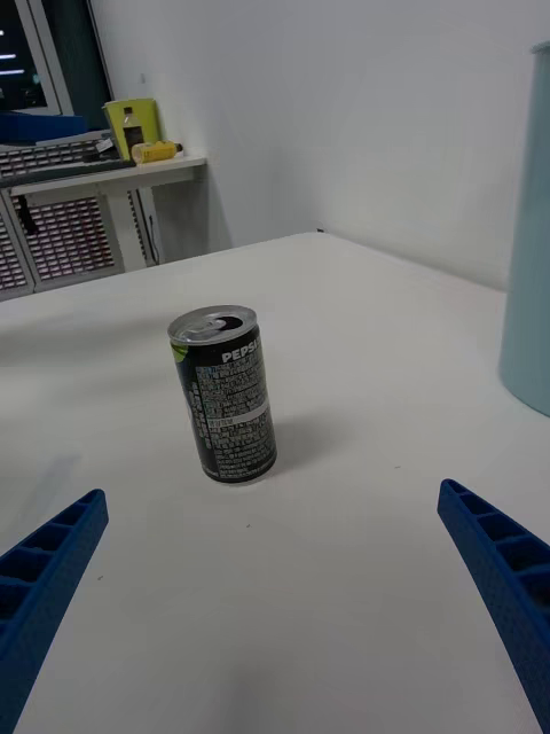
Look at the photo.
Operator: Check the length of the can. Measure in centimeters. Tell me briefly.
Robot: 11.3cm end to end.
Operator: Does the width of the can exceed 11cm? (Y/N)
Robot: N
